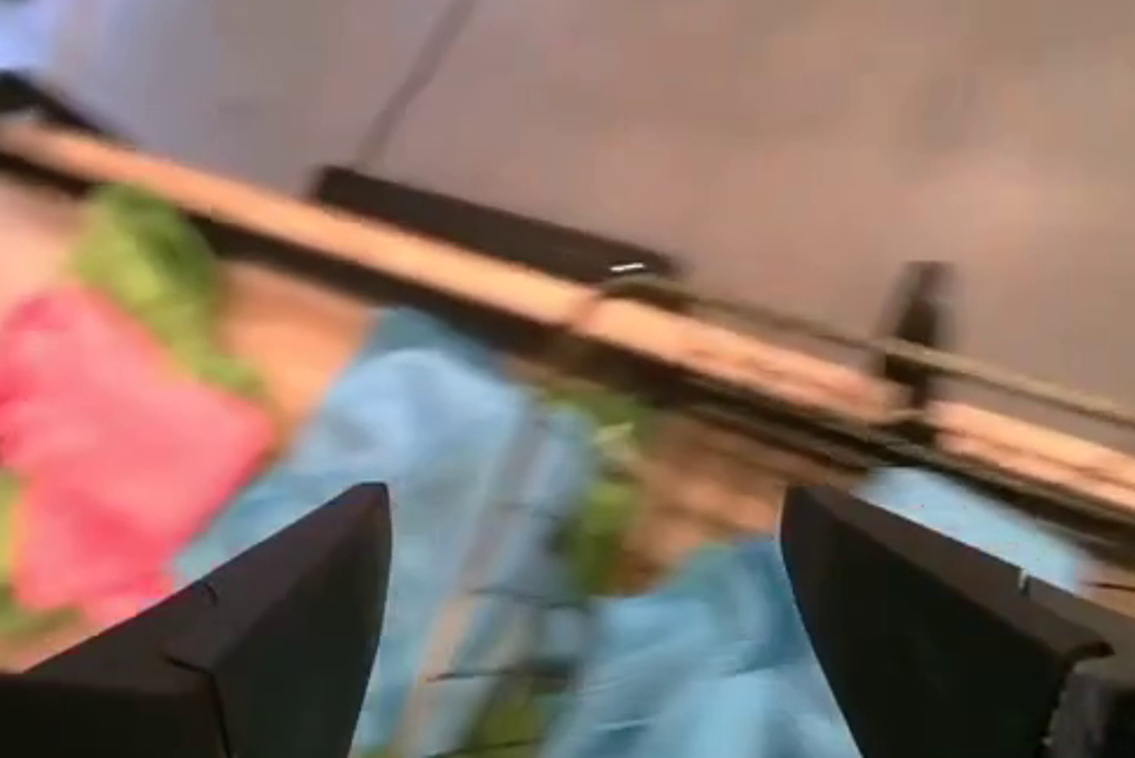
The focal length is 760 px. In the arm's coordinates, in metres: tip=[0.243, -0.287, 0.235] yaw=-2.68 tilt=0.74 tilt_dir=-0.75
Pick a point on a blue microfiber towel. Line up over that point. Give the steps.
Blue microfiber towel: pixel (413, 428)
Spot straight below the gripper: (708, 588)
Offset right in the picture ~ -0.126 m
Offset up in the picture ~ 0.073 m
Picture right, in the arm's axes = (cos(yaw), sin(yaw)) = (cos(-2.68), sin(-2.68)) = (-0.895, -0.445)
Picture up, in the arm's axes = (-sin(yaw), cos(yaw)) = (0.445, -0.895)
Move = offset right * picture right + offset up * picture up = -0.126 * (-0.895, -0.445) + 0.073 * (0.445, -0.895) = (0.145, -0.009) m
Goal = tip + move = (0.243, -0.287) + (0.145, -0.009) = (0.388, -0.296) m
Distance to move = sqrt(0.145**2 + (-0.009)**2) = 0.145 m
Lined up already (within 0.02 m)? 0.145 >= 0.02, so no
